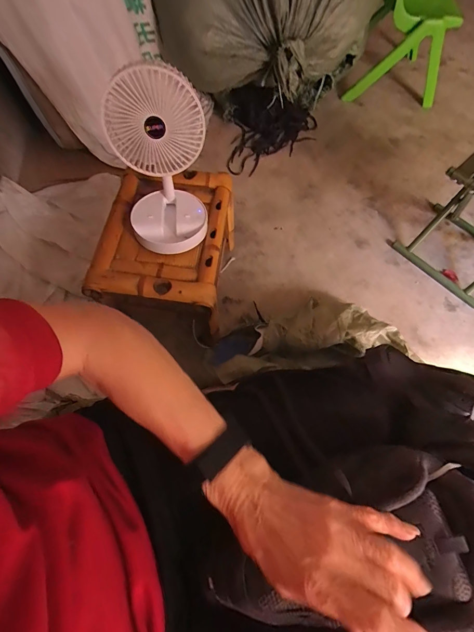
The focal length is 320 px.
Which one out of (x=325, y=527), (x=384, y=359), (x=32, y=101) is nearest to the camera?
(x=325, y=527)

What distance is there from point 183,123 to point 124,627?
630 mm

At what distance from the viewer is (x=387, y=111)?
1.548 metres

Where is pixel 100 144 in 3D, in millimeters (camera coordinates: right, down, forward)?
(-507, -639, 1196)

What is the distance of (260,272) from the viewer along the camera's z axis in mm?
993

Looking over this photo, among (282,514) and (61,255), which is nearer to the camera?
(282,514)

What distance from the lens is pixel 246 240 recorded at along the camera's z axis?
1041mm

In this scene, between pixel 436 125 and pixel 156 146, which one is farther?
pixel 436 125

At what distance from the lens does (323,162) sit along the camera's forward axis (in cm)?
124.4

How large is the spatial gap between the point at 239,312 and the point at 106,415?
55.4 cm

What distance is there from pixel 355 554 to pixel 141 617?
0.173 m

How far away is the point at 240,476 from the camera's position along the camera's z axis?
0.270 metres

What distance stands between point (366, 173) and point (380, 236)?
314 millimetres

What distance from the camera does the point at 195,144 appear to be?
0.559 meters

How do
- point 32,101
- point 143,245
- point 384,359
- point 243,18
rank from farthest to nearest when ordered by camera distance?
point 32,101, point 243,18, point 143,245, point 384,359

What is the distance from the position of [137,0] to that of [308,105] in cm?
71.7

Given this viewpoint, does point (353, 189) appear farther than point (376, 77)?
No

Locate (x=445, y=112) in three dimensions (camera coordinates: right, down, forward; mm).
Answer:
(900, -878, 1388)

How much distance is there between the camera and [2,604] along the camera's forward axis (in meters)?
0.195

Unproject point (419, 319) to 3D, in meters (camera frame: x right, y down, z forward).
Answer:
(0.530, 0.010, 0.936)

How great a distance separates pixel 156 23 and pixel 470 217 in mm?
1222

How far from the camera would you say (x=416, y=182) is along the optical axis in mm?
1229

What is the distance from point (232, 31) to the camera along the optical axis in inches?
36.02
